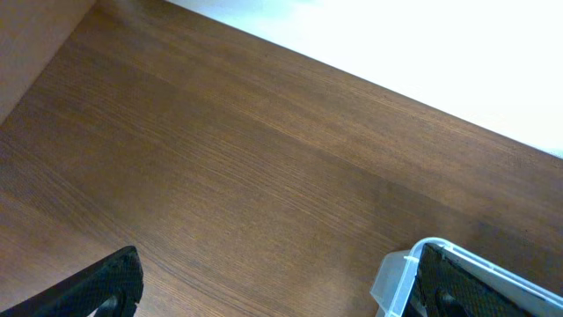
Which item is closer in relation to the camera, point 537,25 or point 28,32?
point 537,25

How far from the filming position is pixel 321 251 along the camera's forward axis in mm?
419

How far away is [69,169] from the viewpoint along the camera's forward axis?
455mm

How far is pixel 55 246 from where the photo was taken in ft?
1.39

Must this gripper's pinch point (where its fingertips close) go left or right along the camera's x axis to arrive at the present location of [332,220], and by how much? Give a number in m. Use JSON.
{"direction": "right", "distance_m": 0.077}

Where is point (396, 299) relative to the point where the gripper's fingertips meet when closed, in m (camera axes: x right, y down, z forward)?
(0.113, 0.104, 0.183)

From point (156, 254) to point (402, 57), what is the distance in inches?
18.17

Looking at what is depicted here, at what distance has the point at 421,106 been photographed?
47.7 cm

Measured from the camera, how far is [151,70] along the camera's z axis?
0.50m

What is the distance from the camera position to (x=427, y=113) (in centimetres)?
47.4

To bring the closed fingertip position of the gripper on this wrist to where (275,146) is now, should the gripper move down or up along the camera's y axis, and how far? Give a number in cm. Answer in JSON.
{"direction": "up", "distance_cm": 5.4}

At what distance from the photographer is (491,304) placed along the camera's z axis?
0.06 metres

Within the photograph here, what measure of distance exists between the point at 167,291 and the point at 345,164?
32.4 centimetres

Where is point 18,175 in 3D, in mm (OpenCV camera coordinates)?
(-423, 26, 453)

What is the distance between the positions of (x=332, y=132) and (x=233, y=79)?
0.19 meters

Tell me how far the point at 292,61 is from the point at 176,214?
320mm

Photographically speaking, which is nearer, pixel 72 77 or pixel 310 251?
pixel 310 251

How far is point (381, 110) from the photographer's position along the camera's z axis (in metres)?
0.47

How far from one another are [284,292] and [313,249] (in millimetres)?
73

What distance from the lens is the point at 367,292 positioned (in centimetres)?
40.4

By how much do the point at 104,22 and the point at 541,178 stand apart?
795 mm

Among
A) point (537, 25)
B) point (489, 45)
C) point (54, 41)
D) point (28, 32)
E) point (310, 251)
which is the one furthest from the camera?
point (54, 41)

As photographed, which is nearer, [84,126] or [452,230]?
[452,230]

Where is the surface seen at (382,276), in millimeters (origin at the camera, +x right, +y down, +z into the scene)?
(134, 156, 380)

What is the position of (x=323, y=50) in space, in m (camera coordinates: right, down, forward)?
(0.069, -0.181, 0.476)

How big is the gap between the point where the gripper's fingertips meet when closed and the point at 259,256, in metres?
0.34

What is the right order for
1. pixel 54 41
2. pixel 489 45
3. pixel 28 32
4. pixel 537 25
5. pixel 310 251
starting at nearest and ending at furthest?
1. pixel 537 25
2. pixel 489 45
3. pixel 310 251
4. pixel 28 32
5. pixel 54 41
